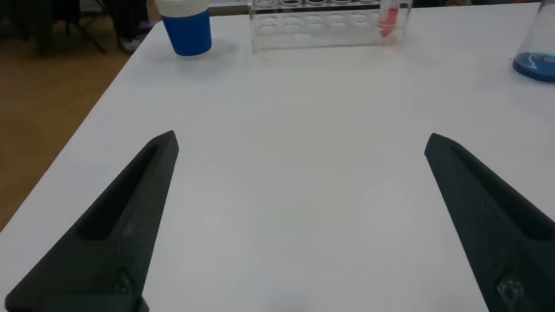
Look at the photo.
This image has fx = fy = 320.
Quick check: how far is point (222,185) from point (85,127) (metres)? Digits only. 0.201
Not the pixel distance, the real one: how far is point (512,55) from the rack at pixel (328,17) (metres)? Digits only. 0.276
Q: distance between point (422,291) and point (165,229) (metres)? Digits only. 0.202
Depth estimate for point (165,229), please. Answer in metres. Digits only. 0.265
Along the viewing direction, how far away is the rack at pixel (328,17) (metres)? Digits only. 0.495
